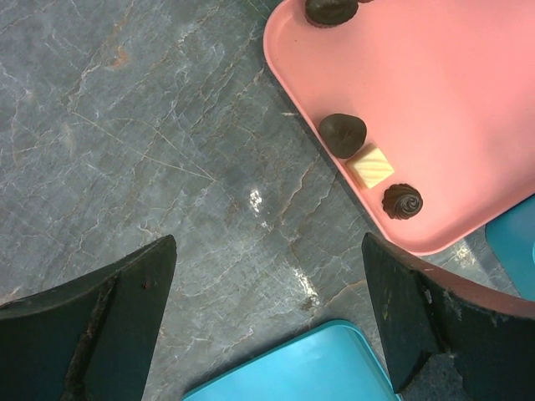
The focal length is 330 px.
How broad is the white square chocolate seen at x=370, y=166? Answer in cm.
Approx. 2.5 cm

What's the actual width across the dark swirl seen at x=402, y=200? Answer in cm.
Approx. 2.9 cm

How far away does the pink tray seen at x=437, y=73 sit from the point where this was shot? Answer in cm.
Approx. 24.3 cm

Tell me the distance between the dark chocolate seen at x=343, y=131 and the pink tray seen at x=437, y=73. Answer in cm.
Approx. 8.7 cm

Find the depth of the blue lid seen at x=329, y=363. Answer in cm.
Approx. 28.5 cm

For a two-finger grasp, how wide is the dark chocolate seen at x=343, y=131? Answer in cm.
Approx. 3.2 cm

